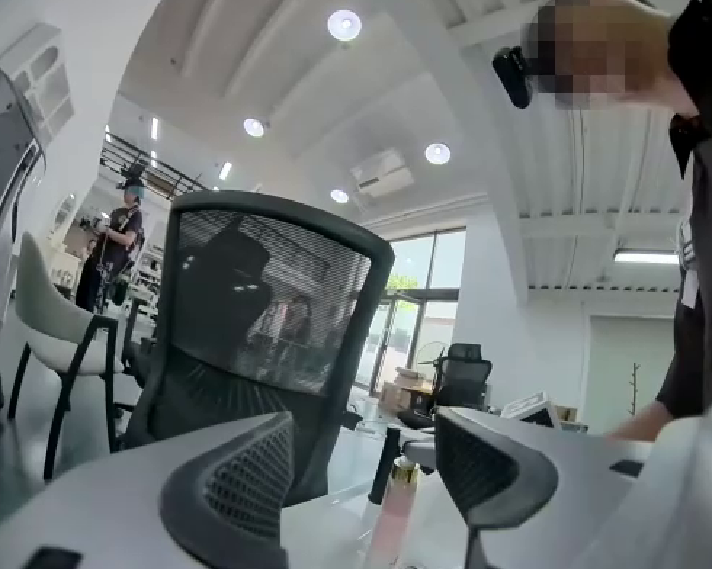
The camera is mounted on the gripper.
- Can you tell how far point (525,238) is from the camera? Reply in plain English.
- Relative to the camera, point (525,238) sits at a depth of 2.251 meters.
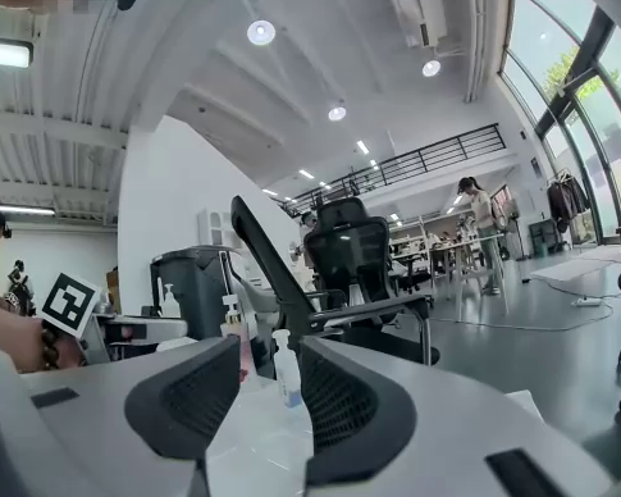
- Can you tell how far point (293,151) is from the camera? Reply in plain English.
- Relative to the camera, point (293,151) sits at a depth of 6.930 meters.
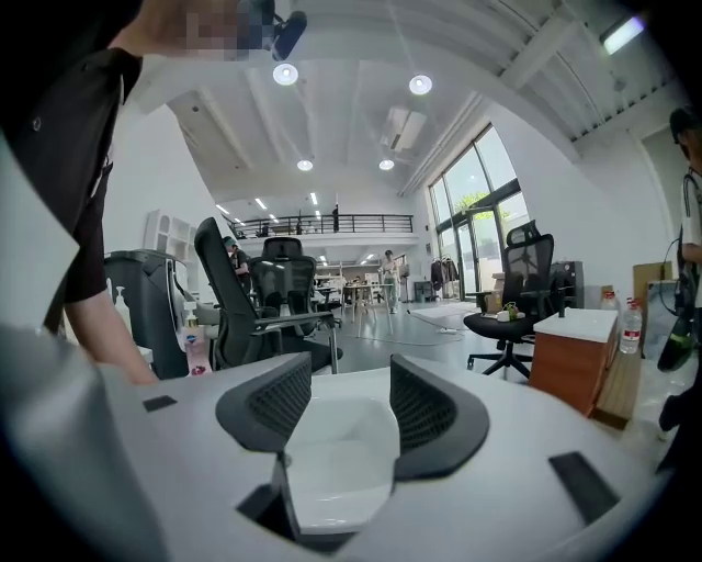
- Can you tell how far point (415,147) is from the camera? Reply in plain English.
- Relative to the camera, point (415,147) sits at a depth of 4.494 meters.
